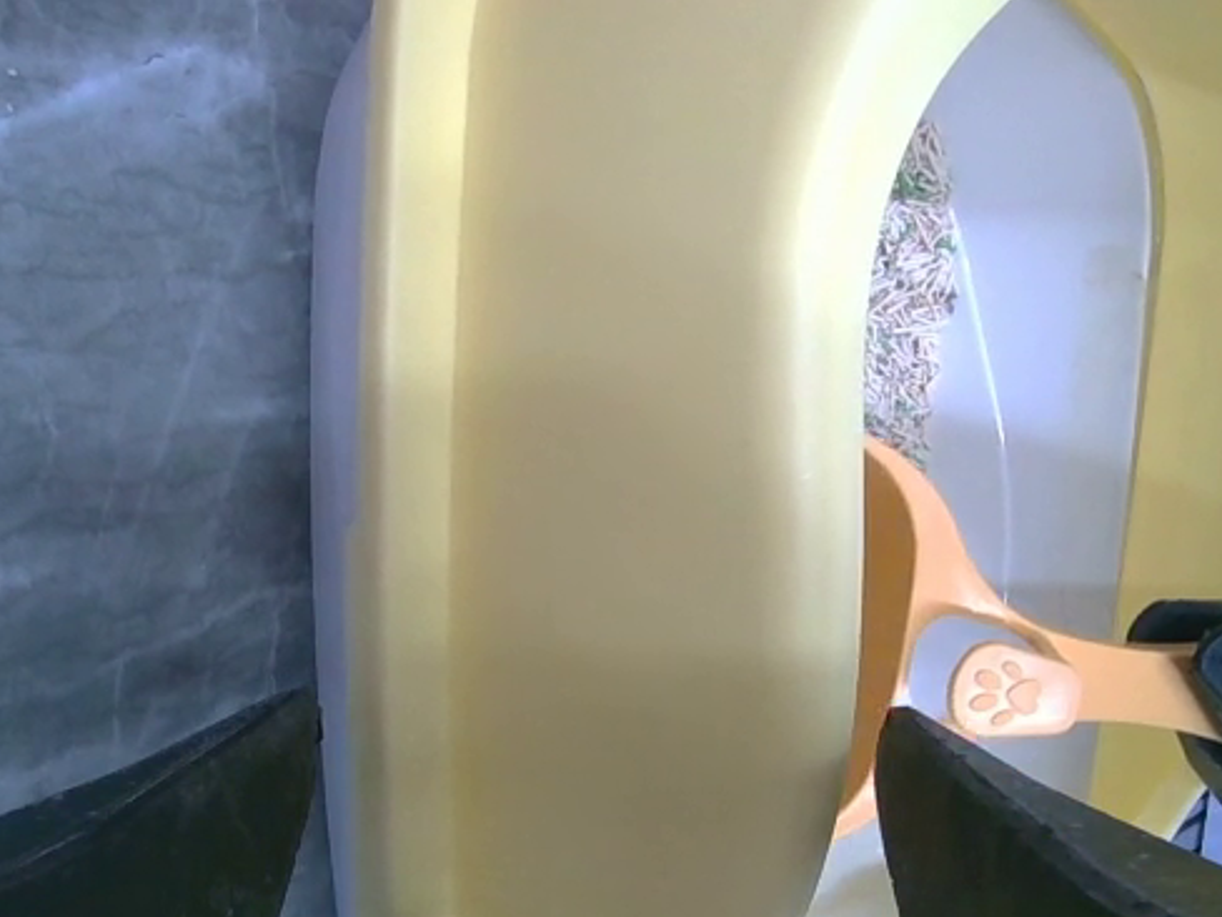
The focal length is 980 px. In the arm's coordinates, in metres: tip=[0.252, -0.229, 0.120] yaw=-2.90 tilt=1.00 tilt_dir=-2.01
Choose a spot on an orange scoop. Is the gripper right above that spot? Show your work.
Orange scoop: pixel (1055, 685)
Spot straight below the gripper: (593, 721)
Error right in the image: about 0.105 m
Error up in the image: about -0.007 m (as if seen from straight overhead; perspective puts the point's pixel above the landing spot)
Image right, in the arm's axes = (cos(yaw), sin(yaw)) = (cos(-2.90), sin(-2.90)) = (-0.971, -0.239)
Image up, in the arm's axes = (-sin(yaw), cos(yaw)) = (0.239, -0.971)
Move = error right * image right + error up * image up = 0.105 * (-0.971, -0.239) + (-0.007) * (0.239, -0.971) = (-0.104, -0.018) m
Target = tip + move = (0.252, -0.229) + (-0.104, -0.018) = (0.148, -0.247) m
Distance to move = sqrt((-0.104)^2 + (-0.018)^2) = 0.106 m
Lined up (within 0.02 m)? 0.106 >= 0.02, so no
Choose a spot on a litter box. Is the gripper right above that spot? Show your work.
Litter box: pixel (599, 209)
Spot straight below the gripper: (593, 721)
Error right in the image: about -0.013 m
Error up in the image: about 0.070 m
Image right, in the arm's axes = (cos(yaw), sin(yaw)) = (cos(-2.90), sin(-2.90)) = (-0.971, -0.239)
Image up, in the arm's axes = (-sin(yaw), cos(yaw)) = (0.239, -0.971)
Move = error right * image right + error up * image up = -0.013 * (-0.971, -0.239) + 0.070 * (0.239, -0.971) = (0.029, -0.065) m
Target = tip + move = (0.252, -0.229) + (0.029, -0.065) = (0.281, -0.294) m
Distance to move = sqrt(0.029^2 + (-0.065)^2) = 0.071 m
Lined up (within 0.02 m)? 0.071 >= 0.02, so no
